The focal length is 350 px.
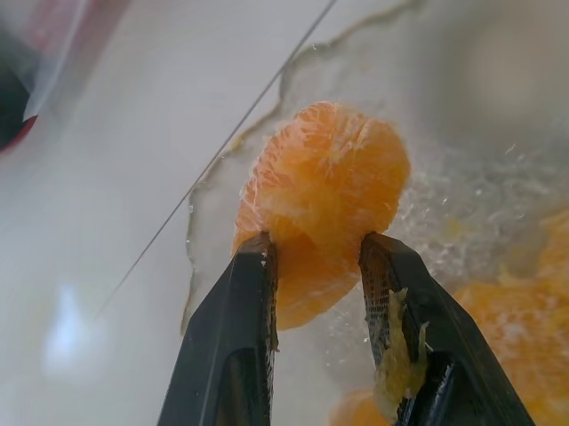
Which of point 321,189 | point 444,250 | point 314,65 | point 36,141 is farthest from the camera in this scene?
point 36,141

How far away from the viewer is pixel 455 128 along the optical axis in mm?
134

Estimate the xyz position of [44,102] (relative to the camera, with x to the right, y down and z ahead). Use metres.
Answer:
(-0.172, -0.081, 0.253)

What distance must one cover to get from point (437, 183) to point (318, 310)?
68 mm

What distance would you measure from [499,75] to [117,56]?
22.7 cm

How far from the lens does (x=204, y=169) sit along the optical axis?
19.4 centimetres

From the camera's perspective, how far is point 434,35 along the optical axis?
0.140m

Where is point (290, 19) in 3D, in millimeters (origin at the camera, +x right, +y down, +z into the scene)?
(5, -98, 174)

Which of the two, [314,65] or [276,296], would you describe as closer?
[276,296]

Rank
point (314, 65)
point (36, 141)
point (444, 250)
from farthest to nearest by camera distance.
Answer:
point (36, 141)
point (314, 65)
point (444, 250)

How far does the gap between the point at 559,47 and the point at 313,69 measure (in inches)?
3.70

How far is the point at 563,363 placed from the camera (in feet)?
0.313

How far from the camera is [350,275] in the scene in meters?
0.104

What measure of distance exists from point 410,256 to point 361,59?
0.106 m

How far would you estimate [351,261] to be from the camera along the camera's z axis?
10.1 cm

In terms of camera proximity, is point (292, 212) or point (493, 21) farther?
point (493, 21)

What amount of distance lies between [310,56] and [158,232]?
0.130 meters

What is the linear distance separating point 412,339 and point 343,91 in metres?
0.121

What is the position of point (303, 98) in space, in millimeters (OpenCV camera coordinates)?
(11, -55, 166)

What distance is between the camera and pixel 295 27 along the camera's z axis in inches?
6.77

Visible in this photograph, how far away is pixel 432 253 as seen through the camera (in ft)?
0.415

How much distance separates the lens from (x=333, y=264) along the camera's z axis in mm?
100
